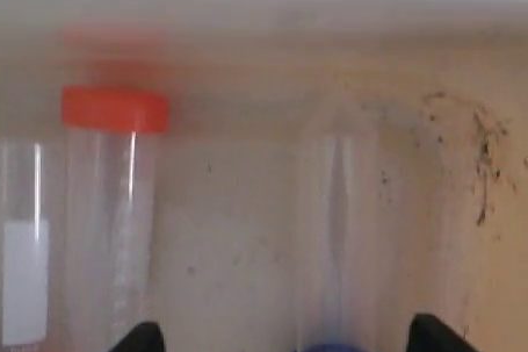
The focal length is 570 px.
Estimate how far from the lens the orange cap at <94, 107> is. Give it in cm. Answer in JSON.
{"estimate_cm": 19.2}

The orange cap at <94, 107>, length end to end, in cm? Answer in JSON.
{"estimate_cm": 3.5}

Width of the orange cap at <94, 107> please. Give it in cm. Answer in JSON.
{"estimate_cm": 1.5}

